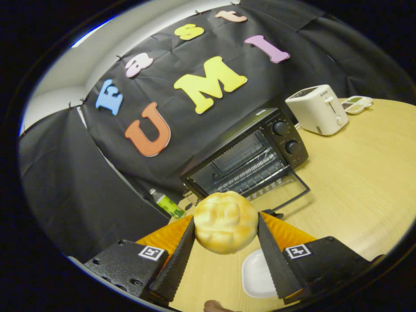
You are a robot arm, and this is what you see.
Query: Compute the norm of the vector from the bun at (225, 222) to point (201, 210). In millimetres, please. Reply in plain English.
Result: A straight line from the bun at (225, 222) to point (201, 210) would be 29 millimetres long.
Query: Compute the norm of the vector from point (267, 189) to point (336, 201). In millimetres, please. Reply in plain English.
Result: A straight line from point (267, 189) to point (336, 201) would be 203 millimetres long.
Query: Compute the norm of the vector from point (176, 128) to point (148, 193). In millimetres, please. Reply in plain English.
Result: A straight line from point (176, 128) to point (148, 193) would be 557 millimetres long.
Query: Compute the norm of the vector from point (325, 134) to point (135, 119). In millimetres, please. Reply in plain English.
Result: A straight line from point (325, 134) to point (135, 119) would be 1027 millimetres long.
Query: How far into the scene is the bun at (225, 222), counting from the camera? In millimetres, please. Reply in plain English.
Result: The bun at (225, 222) sits 114 millimetres from the camera.
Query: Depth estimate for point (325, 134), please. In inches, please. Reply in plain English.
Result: From where the picture was taken, point (325, 134) is about 13 inches away.
